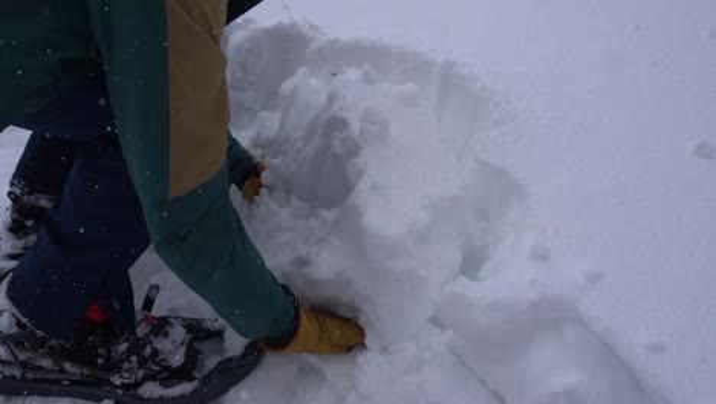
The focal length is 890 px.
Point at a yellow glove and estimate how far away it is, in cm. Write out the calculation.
Position in the image: (323, 334)
Opposite edges: (268, 348), (364, 332)
Span in pixels = √((364 − 268)² + (348 − 332)²) = 97 px
Real span ≈ 19.3 cm
Depth = focal length × real span ÷ span in pixels = 890 × 19.3 ÷ 97 = 177.1 cm
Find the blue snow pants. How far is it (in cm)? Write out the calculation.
Position in the image: (78, 216)
Opposite edges: (66, 338), (81, 81)
Span in pixels = √((81 − 66)² + (338 − 81)²) = 257 px
Real span ≈ 48.5 cm
Depth = focal length × real span ÷ span in pixels = 890 × 48.5 ÷ 257 = 168.0 cm
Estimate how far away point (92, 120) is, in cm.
148.2
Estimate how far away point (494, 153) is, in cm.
188.4
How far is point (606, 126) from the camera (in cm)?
196.5
